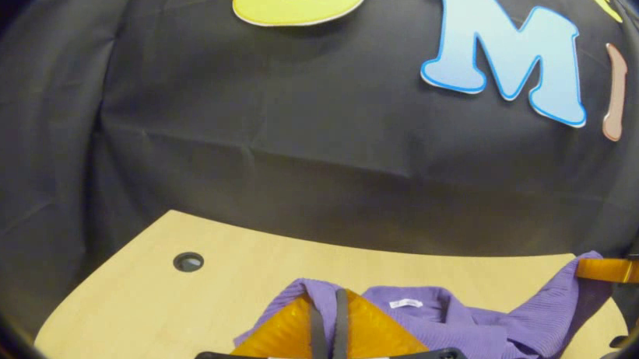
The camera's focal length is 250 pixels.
Input: Say the depth of the spot at 401,346. (in cm) A rough figure will do. Tell me briefly.
Output: Its depth is about 7 cm.
Input: what is distance of the spot at 185,140 to the camera
(in cm) A rough figure will do. Tell me briefly.
Output: Somewhere near 53 cm.
Input: Camera distance of the spot at 215,42? (in cm) A rough figure will do. Tell me briefly.
Output: Approximately 45 cm.
